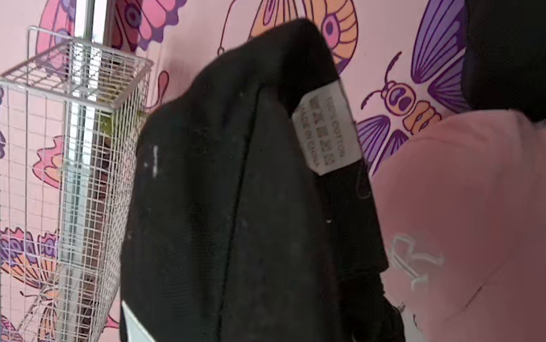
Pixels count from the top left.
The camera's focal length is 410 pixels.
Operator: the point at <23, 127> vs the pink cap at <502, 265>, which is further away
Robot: The point at <23, 127>.
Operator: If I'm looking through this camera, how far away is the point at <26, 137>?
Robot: Approximately 47 centimetres.
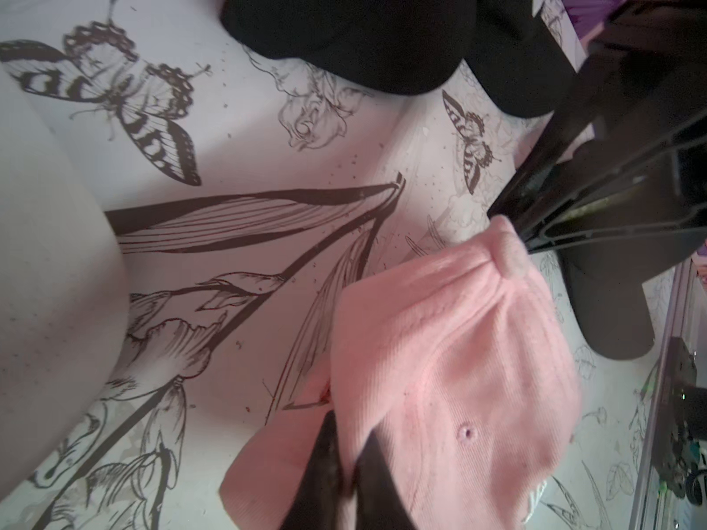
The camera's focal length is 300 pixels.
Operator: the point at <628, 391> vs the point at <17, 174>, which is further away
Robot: The point at <628, 391>.
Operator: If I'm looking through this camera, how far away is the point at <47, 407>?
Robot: Approximately 10 centimetres.
